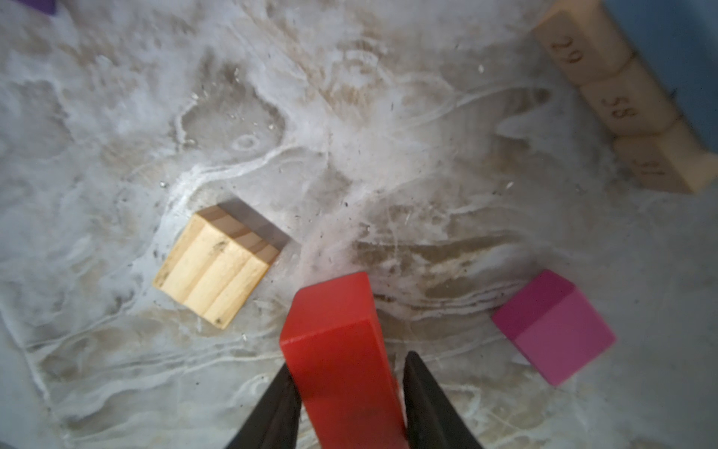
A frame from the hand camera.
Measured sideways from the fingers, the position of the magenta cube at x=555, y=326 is 7.6 centimetres right.
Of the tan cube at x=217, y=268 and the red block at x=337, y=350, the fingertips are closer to the red block.
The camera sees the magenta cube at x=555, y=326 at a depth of 9.3 centimetres.
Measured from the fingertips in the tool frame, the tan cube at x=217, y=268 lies 4.5 centimetres left, 3.6 centimetres up and 0.9 centimetres forward.
